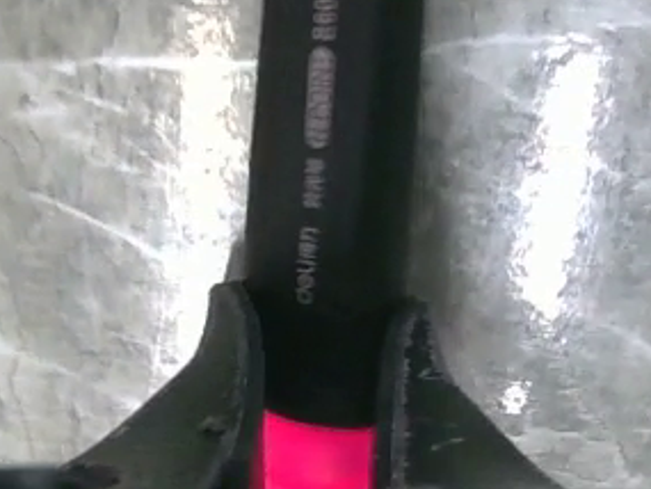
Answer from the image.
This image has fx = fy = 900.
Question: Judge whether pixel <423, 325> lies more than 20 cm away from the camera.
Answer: no

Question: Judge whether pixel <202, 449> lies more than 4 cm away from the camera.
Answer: yes

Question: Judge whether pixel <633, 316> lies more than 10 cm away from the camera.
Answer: yes

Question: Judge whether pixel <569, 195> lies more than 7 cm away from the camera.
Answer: yes

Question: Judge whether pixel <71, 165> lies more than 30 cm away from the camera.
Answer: no

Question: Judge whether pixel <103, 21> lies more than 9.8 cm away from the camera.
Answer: yes

